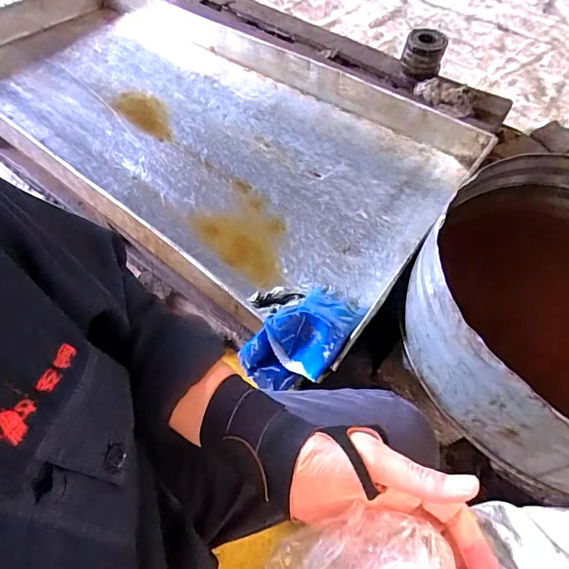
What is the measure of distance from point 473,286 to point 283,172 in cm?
48.7

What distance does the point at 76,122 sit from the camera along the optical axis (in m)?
1.094

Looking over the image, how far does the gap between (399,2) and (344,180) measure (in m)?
0.899

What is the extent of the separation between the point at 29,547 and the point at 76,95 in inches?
49.14

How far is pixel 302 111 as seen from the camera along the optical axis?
1.083 m

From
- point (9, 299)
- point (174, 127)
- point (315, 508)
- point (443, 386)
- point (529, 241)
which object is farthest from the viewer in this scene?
point (174, 127)

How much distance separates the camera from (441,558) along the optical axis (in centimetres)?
26.8

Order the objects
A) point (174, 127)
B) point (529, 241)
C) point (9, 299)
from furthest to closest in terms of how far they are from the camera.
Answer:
point (174, 127), point (529, 241), point (9, 299)

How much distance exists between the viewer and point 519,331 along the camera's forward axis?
36.69 inches

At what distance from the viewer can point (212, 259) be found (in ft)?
2.937

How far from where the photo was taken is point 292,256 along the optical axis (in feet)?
2.944

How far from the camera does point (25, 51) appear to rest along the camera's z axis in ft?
3.872

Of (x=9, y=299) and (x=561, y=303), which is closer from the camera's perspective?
(x=9, y=299)

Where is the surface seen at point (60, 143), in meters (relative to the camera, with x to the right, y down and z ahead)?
(-0.582, -0.367, 1.044)

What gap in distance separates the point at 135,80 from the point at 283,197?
62.2cm

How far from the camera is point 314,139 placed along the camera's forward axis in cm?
103.1

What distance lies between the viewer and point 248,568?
2.335 ft

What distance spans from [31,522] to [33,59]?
1.387 m

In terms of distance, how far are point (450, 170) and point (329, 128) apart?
297mm

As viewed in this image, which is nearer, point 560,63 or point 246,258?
point 246,258

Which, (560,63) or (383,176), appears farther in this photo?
(560,63)

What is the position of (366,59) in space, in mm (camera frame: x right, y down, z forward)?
(227, -634, 1194)

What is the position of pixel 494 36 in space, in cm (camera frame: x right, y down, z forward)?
(64.0, -76.4, 133.3)
